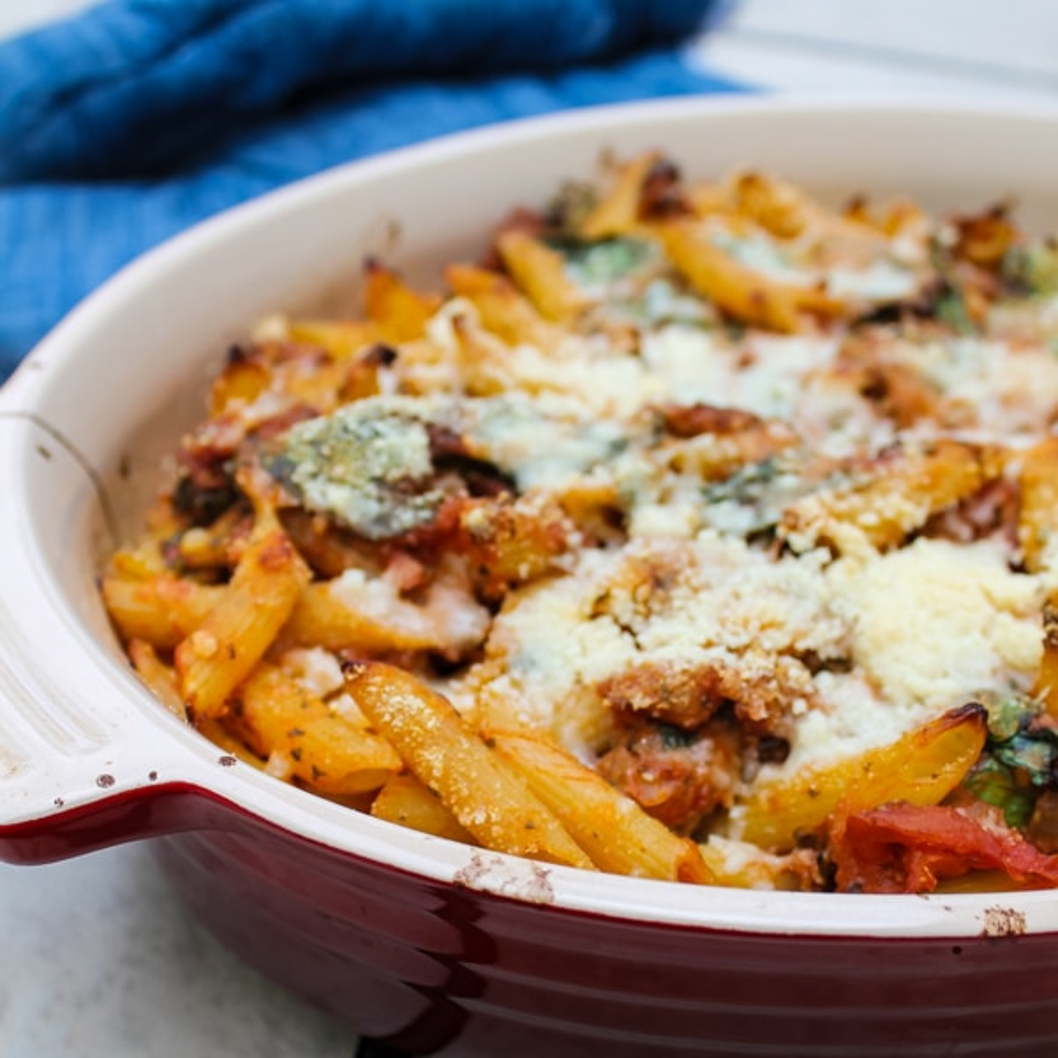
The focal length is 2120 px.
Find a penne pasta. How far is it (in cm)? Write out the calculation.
Pixel: (459, 766)
Edges: (350, 665), (589, 866)
Span in the image = √((589 − 350)² + (866 − 665)²) = 312 px
Real span ≈ 4.7 cm
Depth = focal length × real span / span in the image = 2120 × 4.7 / 312 = 31.9 cm
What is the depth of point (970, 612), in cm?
35.7
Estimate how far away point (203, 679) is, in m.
0.34
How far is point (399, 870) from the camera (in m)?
0.29
